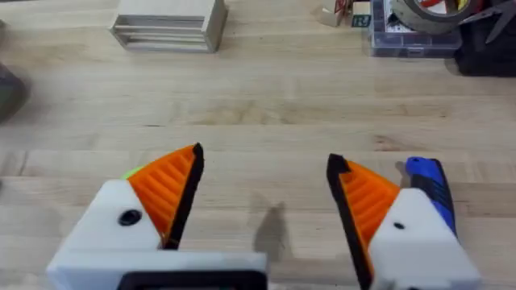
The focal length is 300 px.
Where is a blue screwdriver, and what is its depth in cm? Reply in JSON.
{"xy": [427, 181], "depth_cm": 37.0}
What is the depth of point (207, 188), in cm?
43.6
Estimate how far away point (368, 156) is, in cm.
42.7
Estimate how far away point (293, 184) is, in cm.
42.4
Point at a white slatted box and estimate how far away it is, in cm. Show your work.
Location: (170, 20)
Endpoints: (111, 26), (223, 26)
Size in the image = 223 − 111 = 112 px
Real size ≈ 19.7 cm
Depth = focal length × real size / size in the image = 300 × 19.7 / 112 = 52.8 cm
